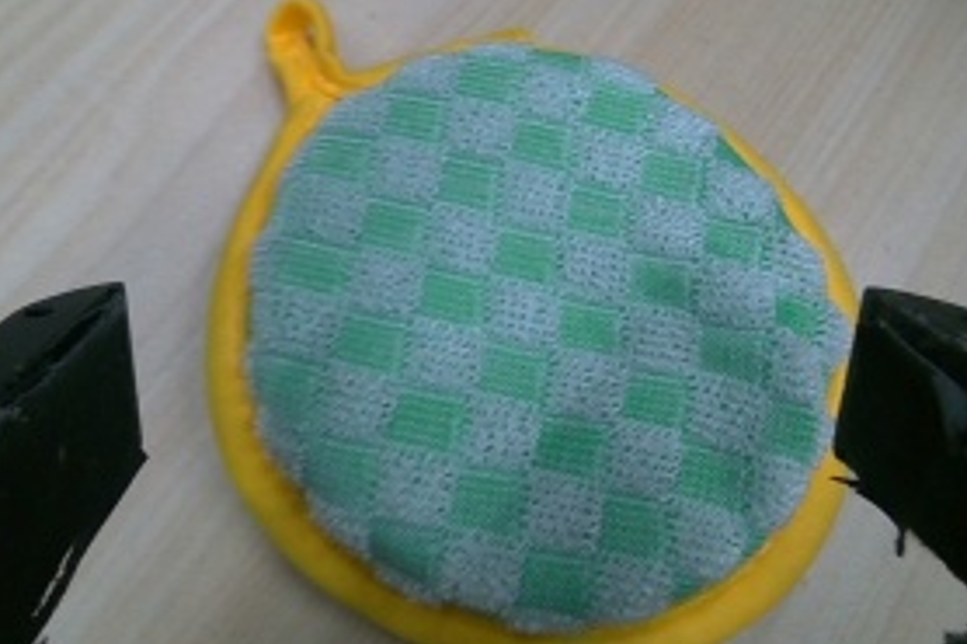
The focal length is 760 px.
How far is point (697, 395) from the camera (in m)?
0.128
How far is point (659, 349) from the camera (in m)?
0.130
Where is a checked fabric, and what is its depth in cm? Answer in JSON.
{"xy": [547, 328], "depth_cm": 13.1}
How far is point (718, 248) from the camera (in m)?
0.133
